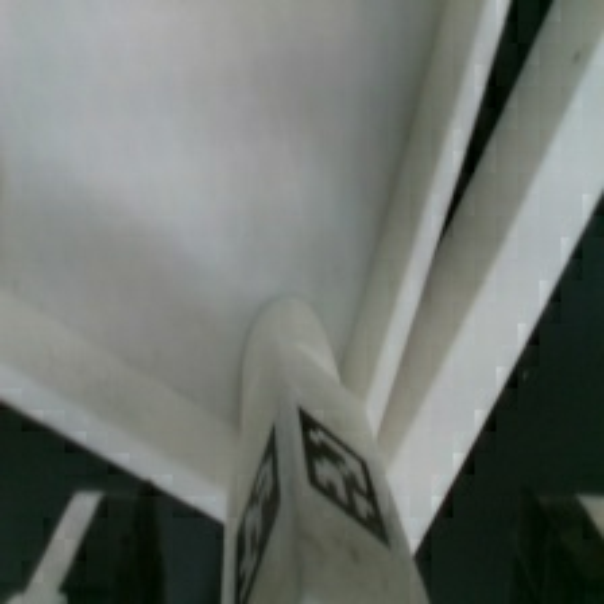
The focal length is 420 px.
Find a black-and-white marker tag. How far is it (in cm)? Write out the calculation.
Position in the image: (335, 467)
Opposite edges: (326, 497), (361, 456)
Apparent span = sqrt((361 - 326)^2 + (497 - 456)^2) = 54 px
Actual span ≈ 1.1 cm
Distance from the camera = focal length * actual span / apparent span = 420 * 1.1 / 54 = 8.6 cm
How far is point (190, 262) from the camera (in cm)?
14.5
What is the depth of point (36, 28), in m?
0.126
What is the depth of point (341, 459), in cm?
8.9
